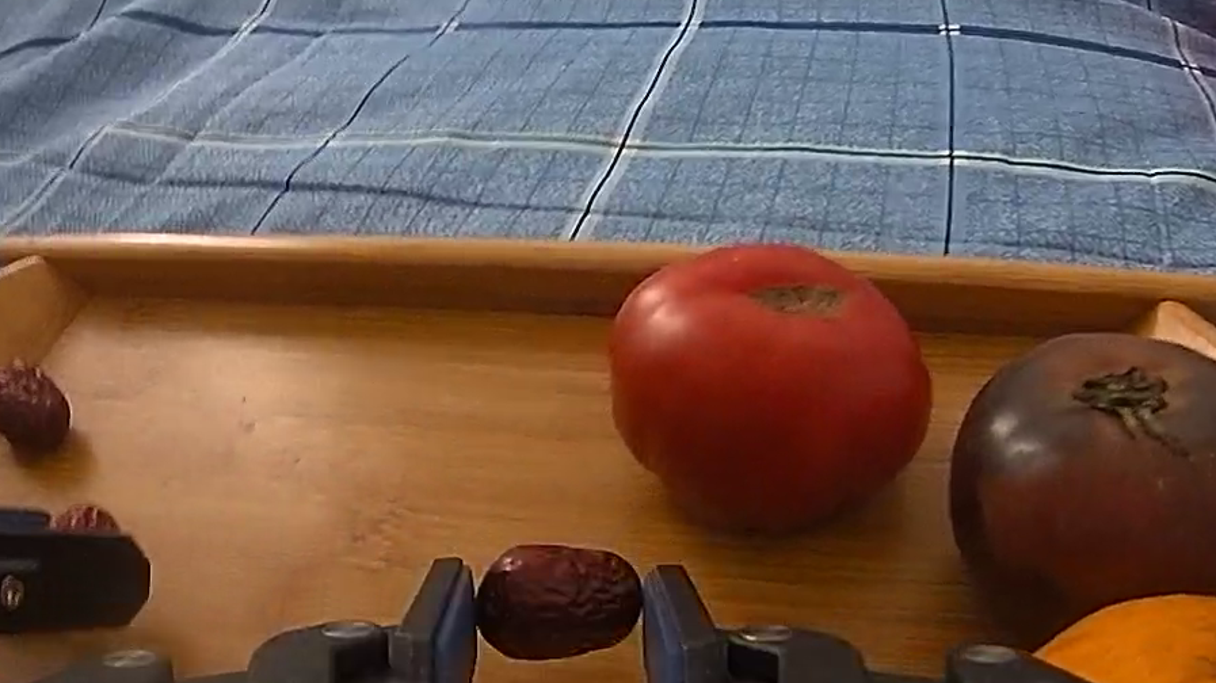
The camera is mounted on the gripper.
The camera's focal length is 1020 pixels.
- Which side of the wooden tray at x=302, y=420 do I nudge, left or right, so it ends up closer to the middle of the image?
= left
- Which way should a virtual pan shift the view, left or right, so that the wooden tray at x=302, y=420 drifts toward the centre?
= left
